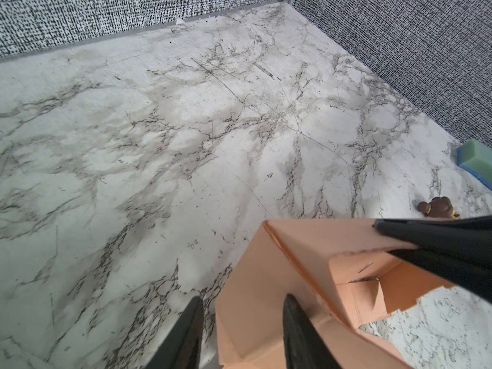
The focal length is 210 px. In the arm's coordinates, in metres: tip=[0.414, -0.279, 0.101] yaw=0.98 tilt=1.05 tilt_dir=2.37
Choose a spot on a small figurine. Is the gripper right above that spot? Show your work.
Small figurine: pixel (439, 209)
Spot straight below the gripper: (207, 313)
Error right in the picture ~ 0.318 m
Error up in the picture ~ 0.120 m
Picture right, in the arm's axes = (cos(yaw), sin(yaw)) = (cos(0.98), sin(0.98)) = (0.557, 0.830)
Picture up, in the arm's axes = (-sin(yaw), cos(yaw)) = (-0.830, 0.557)
Move = error right * picture right + error up * picture up = 0.318 * (0.557, 0.830) + 0.120 * (-0.830, 0.557) = (0.078, 0.331) m
New position = tip + move = (0.414, -0.279) + (0.078, 0.331) = (0.492, 0.052) m
Distance to move = sqrt(0.078**2 + 0.331**2) = 0.340 m
Lined up (within 0.02 m)? 0.340 >= 0.02, so no
